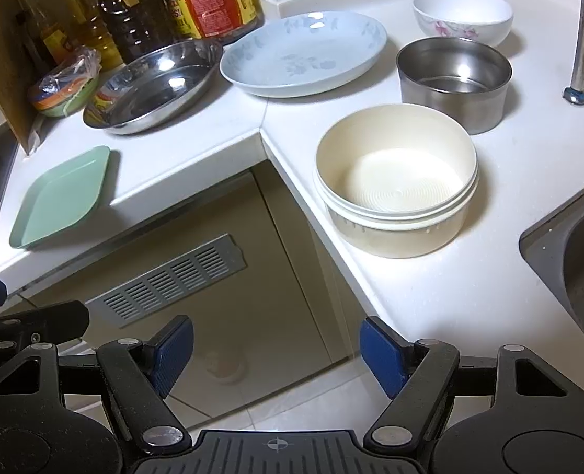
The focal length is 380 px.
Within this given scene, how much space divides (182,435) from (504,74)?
380 mm

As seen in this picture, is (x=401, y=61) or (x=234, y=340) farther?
(x=234, y=340)

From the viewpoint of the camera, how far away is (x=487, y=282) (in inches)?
9.58

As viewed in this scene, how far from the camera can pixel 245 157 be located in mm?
410

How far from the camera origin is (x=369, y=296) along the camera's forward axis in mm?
257

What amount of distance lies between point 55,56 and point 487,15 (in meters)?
0.73

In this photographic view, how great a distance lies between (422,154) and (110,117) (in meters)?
0.40

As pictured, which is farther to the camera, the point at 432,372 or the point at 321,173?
the point at 321,173

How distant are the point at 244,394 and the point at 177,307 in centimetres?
42.9

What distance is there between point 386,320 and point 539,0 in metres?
0.65

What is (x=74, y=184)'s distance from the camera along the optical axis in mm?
421

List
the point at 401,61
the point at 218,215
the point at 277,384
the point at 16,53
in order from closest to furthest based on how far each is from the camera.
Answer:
1. the point at 401,61
2. the point at 218,215
3. the point at 16,53
4. the point at 277,384

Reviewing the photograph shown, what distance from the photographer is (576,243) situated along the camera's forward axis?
0.969 ft

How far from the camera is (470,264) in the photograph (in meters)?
0.26

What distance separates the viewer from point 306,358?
0.88 meters

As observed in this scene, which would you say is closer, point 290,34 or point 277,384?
point 290,34

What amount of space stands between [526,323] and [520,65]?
0.33 metres

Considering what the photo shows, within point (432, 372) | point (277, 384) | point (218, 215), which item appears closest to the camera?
point (432, 372)

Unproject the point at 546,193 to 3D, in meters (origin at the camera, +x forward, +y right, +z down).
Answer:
(0.275, 0.209, -0.035)

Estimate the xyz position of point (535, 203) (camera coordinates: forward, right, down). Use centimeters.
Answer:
(27.2, 19.4, -2.6)

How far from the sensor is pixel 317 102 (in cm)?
40.4

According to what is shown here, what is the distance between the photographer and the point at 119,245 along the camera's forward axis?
0.44 m

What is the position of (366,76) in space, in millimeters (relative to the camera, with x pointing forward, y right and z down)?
(419, 86, -182)
